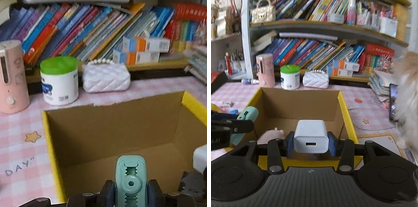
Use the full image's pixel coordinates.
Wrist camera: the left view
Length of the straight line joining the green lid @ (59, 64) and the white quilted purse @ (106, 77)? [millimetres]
129
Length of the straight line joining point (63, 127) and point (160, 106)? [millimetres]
164
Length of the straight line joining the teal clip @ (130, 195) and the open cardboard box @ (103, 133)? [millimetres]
228
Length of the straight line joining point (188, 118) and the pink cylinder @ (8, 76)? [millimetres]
384
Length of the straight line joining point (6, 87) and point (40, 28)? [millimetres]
218
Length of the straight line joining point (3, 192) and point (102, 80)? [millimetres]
359
